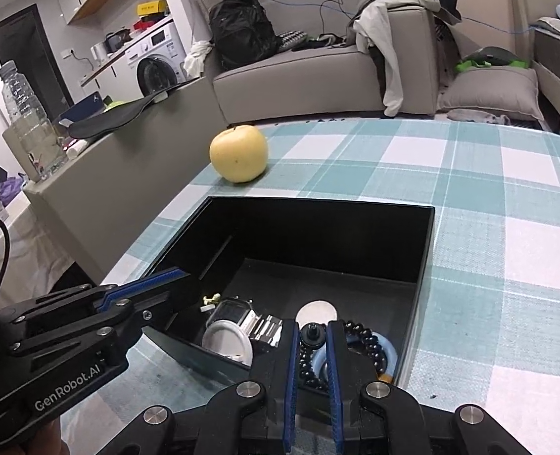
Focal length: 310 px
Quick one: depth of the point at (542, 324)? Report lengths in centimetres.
13.9 cm.
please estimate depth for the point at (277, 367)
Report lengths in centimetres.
8.8 cm.
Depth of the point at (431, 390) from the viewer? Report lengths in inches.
5.6 in.
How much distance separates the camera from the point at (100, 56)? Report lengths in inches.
81.9 in.
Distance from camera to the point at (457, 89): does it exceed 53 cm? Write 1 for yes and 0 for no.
1
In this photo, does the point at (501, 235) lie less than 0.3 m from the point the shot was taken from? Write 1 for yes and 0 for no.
1
